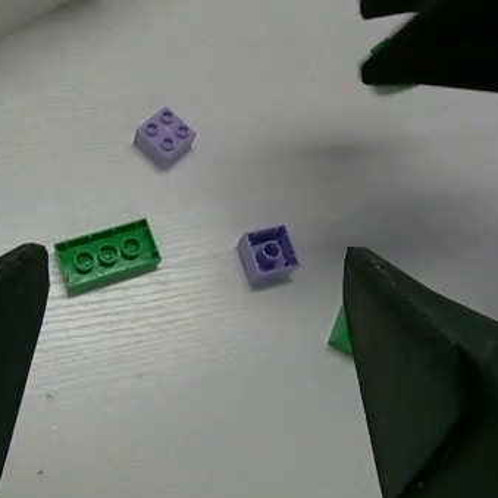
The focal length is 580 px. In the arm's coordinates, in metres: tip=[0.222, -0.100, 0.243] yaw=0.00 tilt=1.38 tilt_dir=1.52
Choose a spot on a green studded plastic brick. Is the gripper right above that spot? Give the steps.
Green studded plastic brick: pixel (105, 257)
Where the gripper would land: (105, 397)
Gap right in the image ≈ -0.008 m
Gap up in the image ≈ 0.087 m
Image right, in the arm's axes = (cos(yaw), sin(yaw)) = (cos(0.00), sin(0.00)) = (1.000, 0.000)
Image up, in the arm's axes = (-sin(yaw), cos(yaw)) = (0.000, 1.000)
Move = gap right × image right + gap up × image up = -0.008 × (1.000, 0.000) + 0.087 × (0.000, 1.000) = (-0.008, 0.087) m
Goal = tip + move = (0.222, -0.100) + (-0.008, 0.087) = (0.214, -0.013) m
Length of the move = √((-0.008)² + 0.087²) = 0.087 m
Lined up (within 0.02 m)? 0.087 ≥ 0.02, so no
